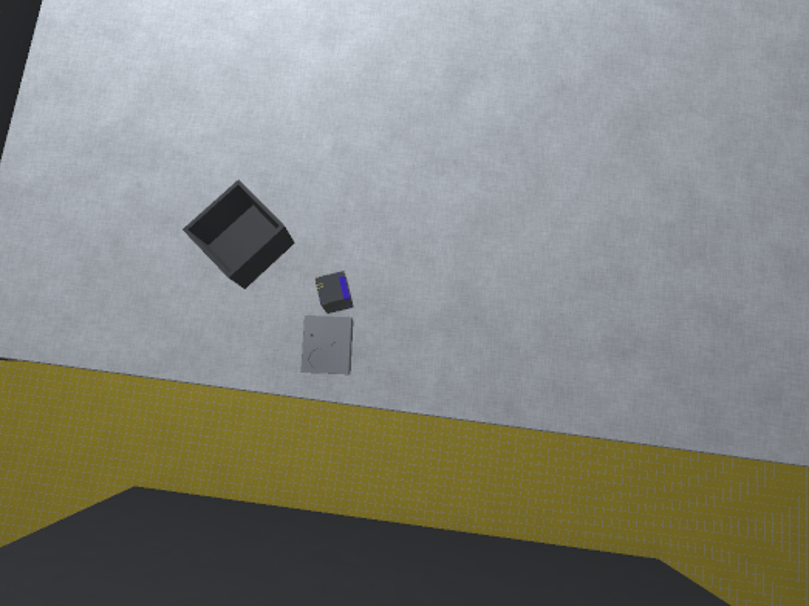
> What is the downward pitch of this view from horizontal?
approx. 81 degrees
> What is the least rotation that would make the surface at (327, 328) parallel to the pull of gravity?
approx. 90 degrees
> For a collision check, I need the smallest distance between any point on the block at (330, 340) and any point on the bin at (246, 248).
approx. 0.10 metres
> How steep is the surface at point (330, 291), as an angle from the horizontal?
approx. 0 degrees
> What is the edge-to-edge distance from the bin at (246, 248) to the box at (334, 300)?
approx. 0.08 metres
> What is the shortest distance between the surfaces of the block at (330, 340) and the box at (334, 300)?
approx. 0.01 metres
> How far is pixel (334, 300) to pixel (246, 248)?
approx. 0.20 metres
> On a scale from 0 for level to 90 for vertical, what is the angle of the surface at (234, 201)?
approx. 90 degrees
